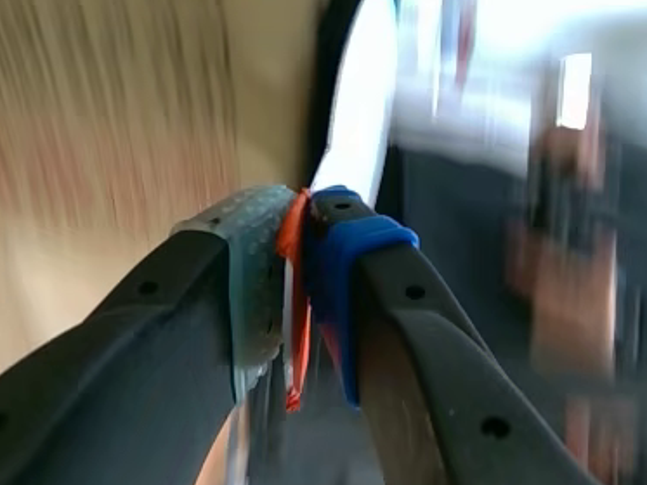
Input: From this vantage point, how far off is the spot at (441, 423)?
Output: Roughly 0.064 meters
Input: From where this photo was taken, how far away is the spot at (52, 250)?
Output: Roughly 0.200 meters
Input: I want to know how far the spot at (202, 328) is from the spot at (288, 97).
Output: Roughly 0.068 meters
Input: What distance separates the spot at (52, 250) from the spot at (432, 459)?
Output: Roughly 0.163 meters
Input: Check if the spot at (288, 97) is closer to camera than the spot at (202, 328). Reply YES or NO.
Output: NO
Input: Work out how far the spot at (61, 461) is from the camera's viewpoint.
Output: Roughly 0.065 meters
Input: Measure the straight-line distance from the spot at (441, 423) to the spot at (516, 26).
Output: Roughly 2.776 meters
